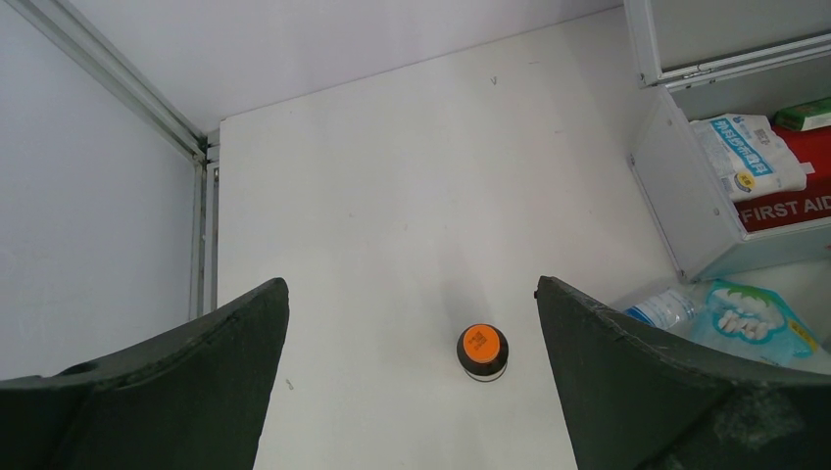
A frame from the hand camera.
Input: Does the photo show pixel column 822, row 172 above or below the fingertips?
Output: In the photo, pixel column 822, row 172 is above the fingertips.
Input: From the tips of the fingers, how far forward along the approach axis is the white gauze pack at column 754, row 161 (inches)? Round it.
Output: 9 in along the approach axis.
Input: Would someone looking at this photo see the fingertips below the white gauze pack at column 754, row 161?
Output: Yes.
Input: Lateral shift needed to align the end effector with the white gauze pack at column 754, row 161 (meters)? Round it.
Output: Close to 0.32 m to the right.
